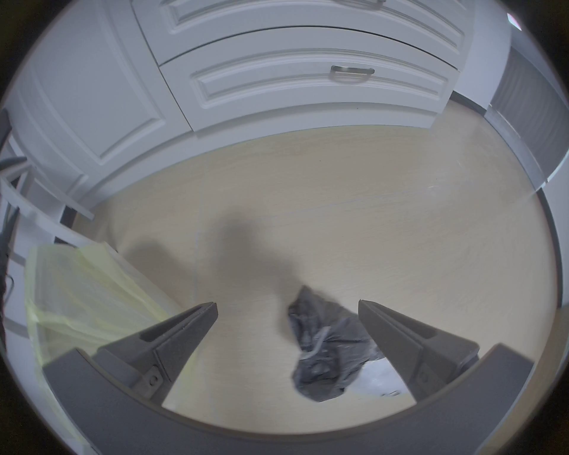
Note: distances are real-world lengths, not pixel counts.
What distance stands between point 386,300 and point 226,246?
292mm

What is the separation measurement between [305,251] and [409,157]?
0.39 metres

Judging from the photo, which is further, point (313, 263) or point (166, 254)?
point (166, 254)

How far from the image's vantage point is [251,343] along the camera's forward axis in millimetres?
205

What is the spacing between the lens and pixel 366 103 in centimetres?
31.5

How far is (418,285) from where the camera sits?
0.675 feet

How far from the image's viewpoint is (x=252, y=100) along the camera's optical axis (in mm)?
283

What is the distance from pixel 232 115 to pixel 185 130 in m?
0.13

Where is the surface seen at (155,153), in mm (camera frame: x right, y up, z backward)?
(-376, 217, -337)

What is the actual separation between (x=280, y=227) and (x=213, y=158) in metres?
0.29

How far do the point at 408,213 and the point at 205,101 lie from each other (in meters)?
0.50

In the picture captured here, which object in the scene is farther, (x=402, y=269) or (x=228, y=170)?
(x=228, y=170)

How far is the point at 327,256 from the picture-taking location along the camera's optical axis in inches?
9.83

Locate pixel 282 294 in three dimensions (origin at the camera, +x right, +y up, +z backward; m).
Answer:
(-0.004, -0.105, -0.233)

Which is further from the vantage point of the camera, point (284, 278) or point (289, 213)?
point (289, 213)

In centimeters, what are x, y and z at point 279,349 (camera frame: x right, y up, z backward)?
(-0.7, -18.5, -19.8)

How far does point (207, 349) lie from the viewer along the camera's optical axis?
7.97 inches

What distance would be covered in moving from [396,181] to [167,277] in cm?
53.7

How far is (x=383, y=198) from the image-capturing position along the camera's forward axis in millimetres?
282

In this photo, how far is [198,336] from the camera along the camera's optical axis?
64 millimetres

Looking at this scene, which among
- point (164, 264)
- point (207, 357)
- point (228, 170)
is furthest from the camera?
point (228, 170)

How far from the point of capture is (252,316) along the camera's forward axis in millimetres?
223

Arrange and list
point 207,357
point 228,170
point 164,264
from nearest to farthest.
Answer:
point 207,357 → point 164,264 → point 228,170
